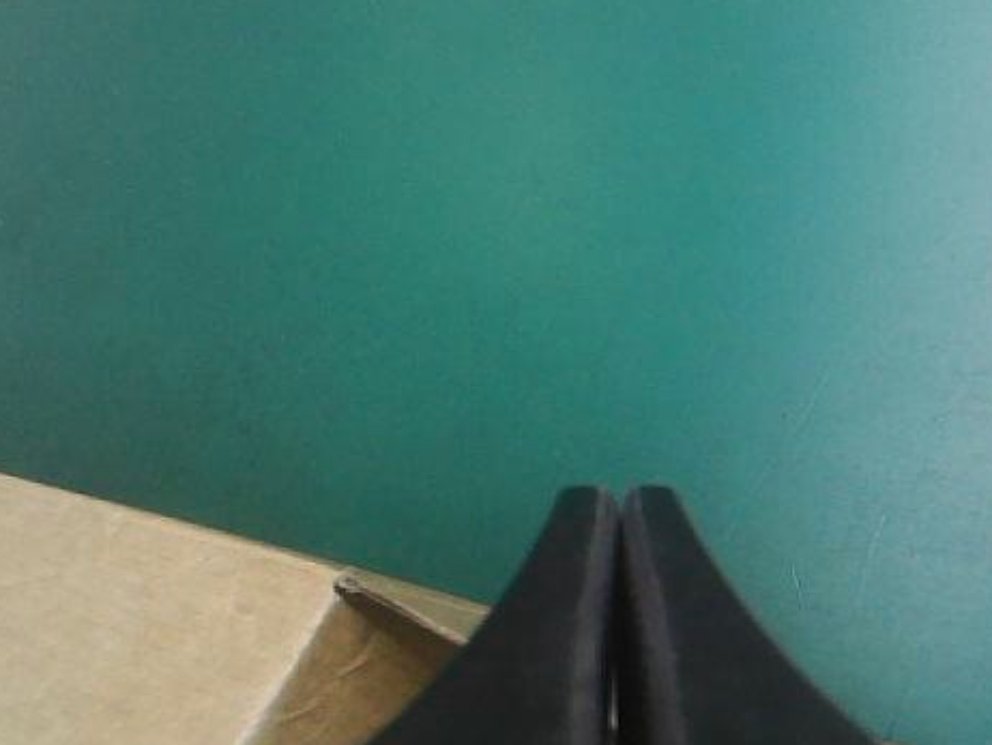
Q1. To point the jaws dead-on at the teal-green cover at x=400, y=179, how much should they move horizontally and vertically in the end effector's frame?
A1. It's 10 centimetres left and 6 centimetres down.

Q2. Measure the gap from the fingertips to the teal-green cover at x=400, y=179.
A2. The gap is 40 centimetres.

